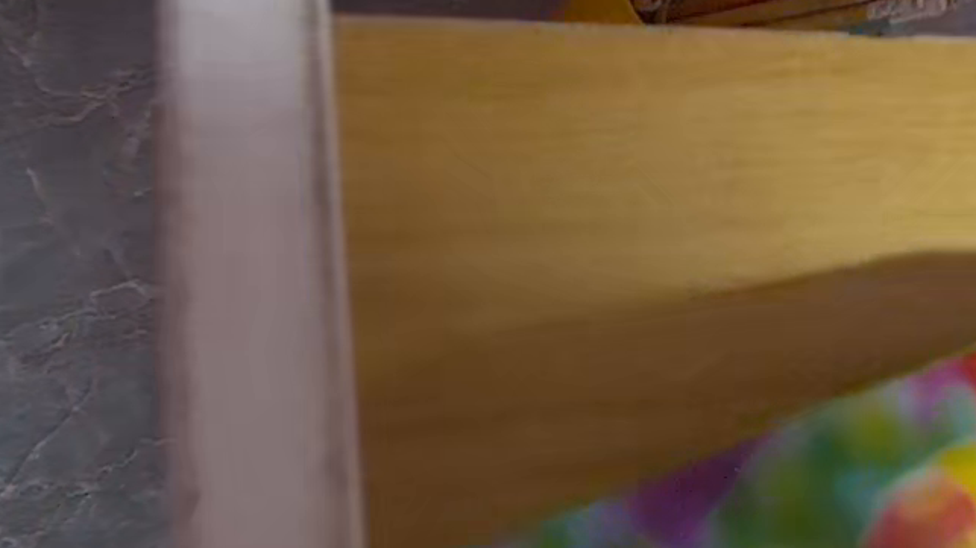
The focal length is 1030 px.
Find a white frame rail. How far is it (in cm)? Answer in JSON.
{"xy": [252, 354], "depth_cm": 7.0}
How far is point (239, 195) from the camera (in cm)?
7.2
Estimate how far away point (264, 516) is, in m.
0.067
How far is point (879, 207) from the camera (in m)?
0.119
